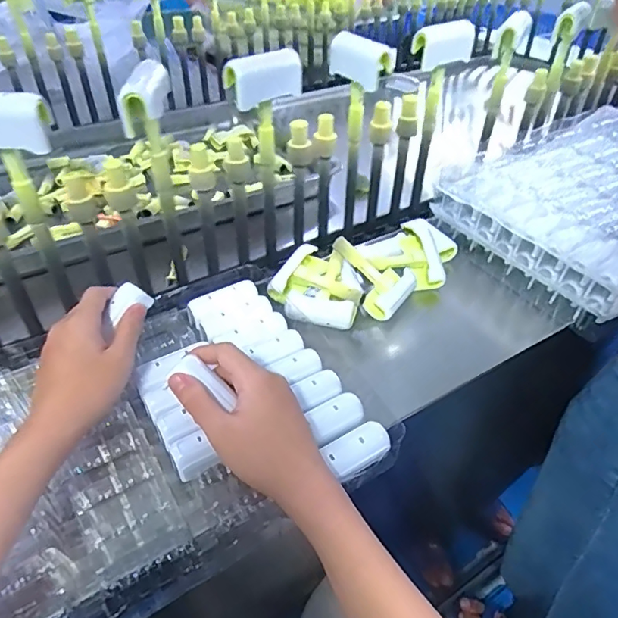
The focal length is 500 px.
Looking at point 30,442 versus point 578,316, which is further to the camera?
point 578,316

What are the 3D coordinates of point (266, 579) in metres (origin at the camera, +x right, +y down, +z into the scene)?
(-0.059, 0.379, 0.704)

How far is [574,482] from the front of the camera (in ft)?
1.937

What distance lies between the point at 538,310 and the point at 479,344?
91 mm

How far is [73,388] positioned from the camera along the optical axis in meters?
0.369

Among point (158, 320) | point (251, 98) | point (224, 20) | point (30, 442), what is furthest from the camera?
point (224, 20)

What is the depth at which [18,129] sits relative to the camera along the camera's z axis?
38.0 centimetres

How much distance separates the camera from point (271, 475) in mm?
347

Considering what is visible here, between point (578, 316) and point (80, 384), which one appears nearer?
point (80, 384)

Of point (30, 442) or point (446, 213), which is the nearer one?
point (30, 442)

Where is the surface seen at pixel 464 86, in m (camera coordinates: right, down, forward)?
(0.405, -0.578, 1.309)

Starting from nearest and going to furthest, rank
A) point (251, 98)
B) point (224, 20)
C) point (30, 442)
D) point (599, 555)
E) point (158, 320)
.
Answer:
point (30, 442) < point (251, 98) < point (158, 320) < point (599, 555) < point (224, 20)

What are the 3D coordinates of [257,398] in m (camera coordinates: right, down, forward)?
(-0.037, 0.064, 0.359)

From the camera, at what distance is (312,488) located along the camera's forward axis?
34.1 cm

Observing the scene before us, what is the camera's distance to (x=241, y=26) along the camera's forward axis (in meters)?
1.055

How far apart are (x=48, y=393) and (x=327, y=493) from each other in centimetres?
21.5

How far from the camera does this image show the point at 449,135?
4.433 feet

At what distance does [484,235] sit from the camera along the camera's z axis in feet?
2.096

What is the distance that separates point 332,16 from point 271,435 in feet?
3.693

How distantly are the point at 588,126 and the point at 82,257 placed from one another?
74.4 cm

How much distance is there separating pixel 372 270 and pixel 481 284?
0.160 metres

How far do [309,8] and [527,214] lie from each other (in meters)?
0.815

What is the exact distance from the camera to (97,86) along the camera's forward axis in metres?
0.996
